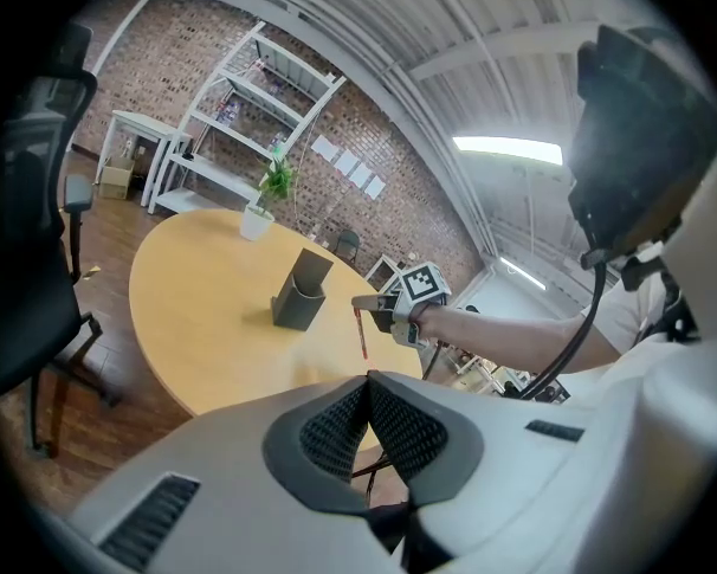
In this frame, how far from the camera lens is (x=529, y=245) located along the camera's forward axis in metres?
2.43

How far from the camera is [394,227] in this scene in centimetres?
285.4

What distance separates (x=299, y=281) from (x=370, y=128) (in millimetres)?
2505

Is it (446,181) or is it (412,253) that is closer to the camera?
(446,181)

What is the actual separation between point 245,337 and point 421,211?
3.21 metres

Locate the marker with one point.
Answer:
(361, 336)

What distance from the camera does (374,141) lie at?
1962 millimetres

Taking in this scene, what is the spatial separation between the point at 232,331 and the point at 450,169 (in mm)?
3120

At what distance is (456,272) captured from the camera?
428.4cm

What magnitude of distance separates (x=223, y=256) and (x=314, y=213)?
2073mm

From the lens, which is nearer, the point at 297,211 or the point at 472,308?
the point at 297,211

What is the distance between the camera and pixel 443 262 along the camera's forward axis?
383.4cm

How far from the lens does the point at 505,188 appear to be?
1891mm

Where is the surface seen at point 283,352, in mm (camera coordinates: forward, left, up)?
(321, 146, -126)

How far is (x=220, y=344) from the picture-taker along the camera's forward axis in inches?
9.62

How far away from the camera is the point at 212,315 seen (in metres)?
0.27

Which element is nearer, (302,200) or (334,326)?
(334,326)

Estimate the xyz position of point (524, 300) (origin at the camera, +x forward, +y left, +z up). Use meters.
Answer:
(3.191, -3.840, -0.294)
